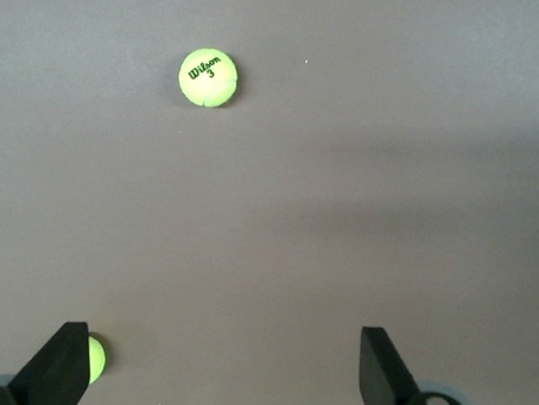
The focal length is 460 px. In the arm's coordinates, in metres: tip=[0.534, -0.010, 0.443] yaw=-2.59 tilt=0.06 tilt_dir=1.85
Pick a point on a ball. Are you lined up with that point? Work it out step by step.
Ball: pixel (207, 73)
Where the gripper would land: (252, 175)
Error right in the image ~ -0.047 m
Error up in the image ~ 0.129 m
Image right, in the arm's axes = (cos(yaw), sin(yaw)) = (cos(-2.59), sin(-2.59)) = (-0.852, -0.524)
Image up, in the arm's axes = (-sin(yaw), cos(yaw)) = (0.524, -0.852)
Move = error right * image right + error up * image up = -0.047 * (-0.852, -0.524) + 0.129 * (0.524, -0.852) = (0.108, -0.085) m
Goal = tip + move = (0.534, -0.010) + (0.108, -0.085) = (0.642, -0.095) m
Distance to move = sqrt(0.108**2 + (-0.085)**2) = 0.137 m
Lined up (within 0.02 m)? 0.137 >= 0.02, so no
